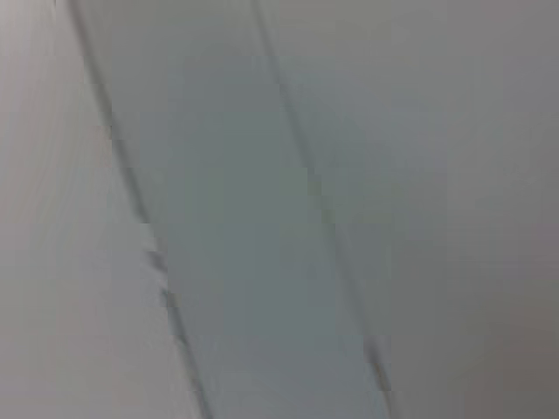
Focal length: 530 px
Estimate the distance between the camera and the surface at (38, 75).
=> approximately 81.6 cm
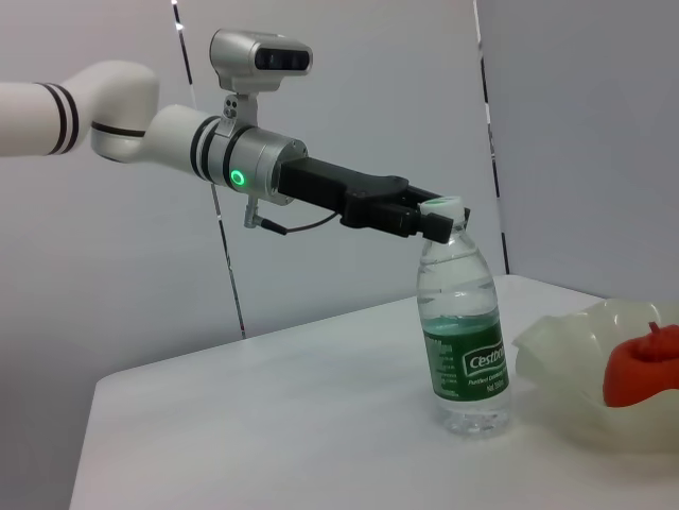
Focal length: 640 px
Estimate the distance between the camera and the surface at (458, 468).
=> approximately 46.8 cm
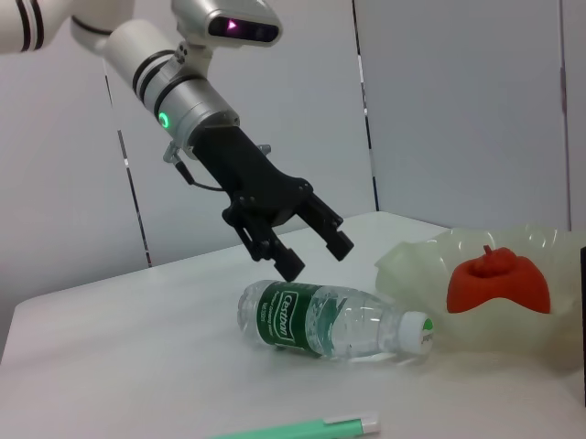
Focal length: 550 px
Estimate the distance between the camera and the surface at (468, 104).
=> approximately 73.5 cm
